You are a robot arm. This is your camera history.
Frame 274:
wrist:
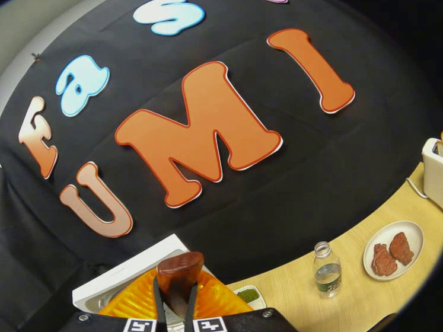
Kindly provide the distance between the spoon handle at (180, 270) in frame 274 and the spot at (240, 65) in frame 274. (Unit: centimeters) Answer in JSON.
{"estimate_cm": 51.5}

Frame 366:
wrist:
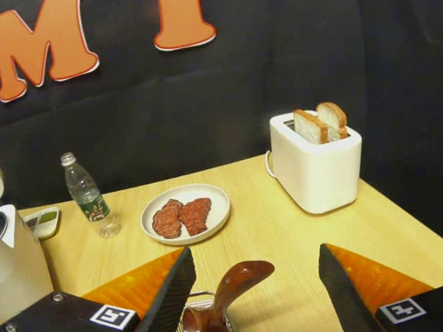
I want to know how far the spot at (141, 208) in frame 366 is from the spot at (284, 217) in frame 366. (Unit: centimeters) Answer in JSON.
{"estimate_cm": 37.2}

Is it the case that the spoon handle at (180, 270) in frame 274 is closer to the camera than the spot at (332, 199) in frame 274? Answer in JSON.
{"estimate": true}

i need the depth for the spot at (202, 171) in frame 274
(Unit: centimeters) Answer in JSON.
{"estimate_cm": 50.0}

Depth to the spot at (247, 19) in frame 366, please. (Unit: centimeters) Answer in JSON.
{"estimate_cm": 58.7}

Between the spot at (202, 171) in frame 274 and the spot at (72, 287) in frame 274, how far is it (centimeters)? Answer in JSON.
{"estimate_cm": 79.0}

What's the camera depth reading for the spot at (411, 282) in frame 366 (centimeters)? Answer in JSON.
{"estimate_cm": 8.0}

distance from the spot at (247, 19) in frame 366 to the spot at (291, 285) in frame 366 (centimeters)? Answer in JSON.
{"estimate_cm": 70.1}

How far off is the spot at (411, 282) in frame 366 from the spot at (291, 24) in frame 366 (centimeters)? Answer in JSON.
{"estimate_cm": 74.3}

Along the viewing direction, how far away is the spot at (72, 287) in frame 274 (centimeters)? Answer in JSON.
{"estimate_cm": 45.4}

